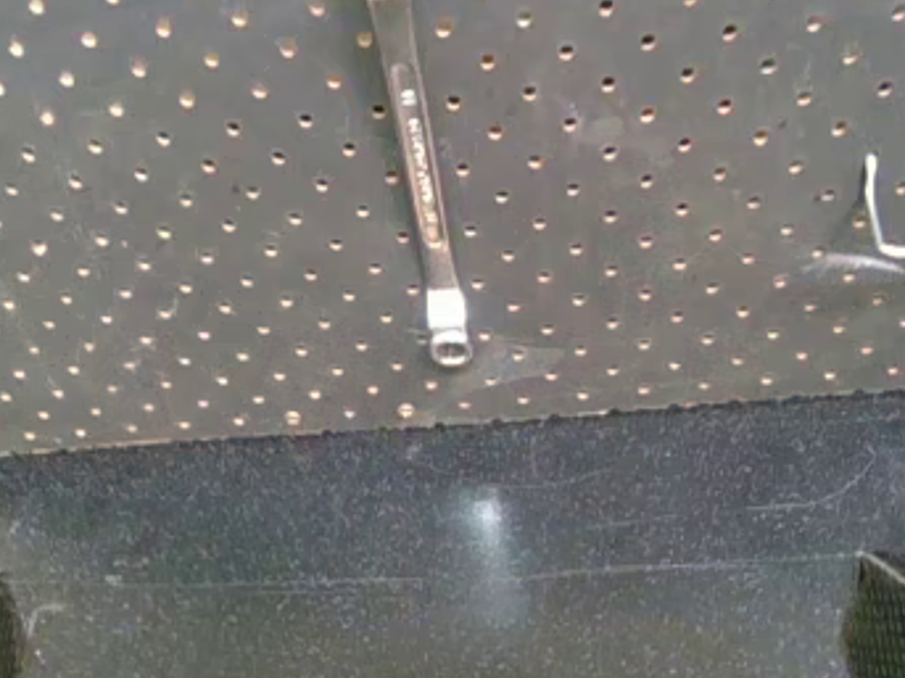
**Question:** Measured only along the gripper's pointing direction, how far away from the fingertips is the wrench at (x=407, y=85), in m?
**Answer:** 0.214

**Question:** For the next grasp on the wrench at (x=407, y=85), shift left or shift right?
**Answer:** left

